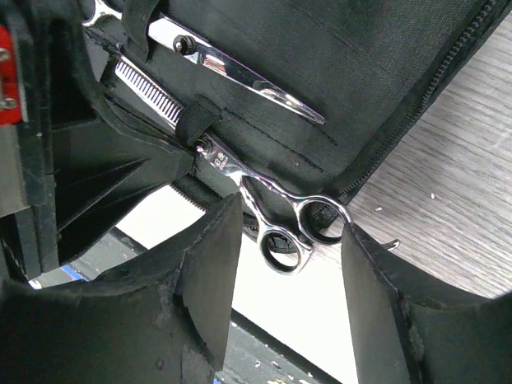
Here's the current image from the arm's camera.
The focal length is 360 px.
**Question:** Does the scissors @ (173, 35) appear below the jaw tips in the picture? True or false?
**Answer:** False.

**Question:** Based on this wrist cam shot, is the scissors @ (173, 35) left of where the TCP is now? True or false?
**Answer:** True.

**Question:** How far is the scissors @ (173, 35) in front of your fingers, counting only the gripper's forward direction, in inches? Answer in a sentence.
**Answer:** Only counting the approach direction, the scissors @ (173, 35) is forward of the fingertip plane by 3 in.

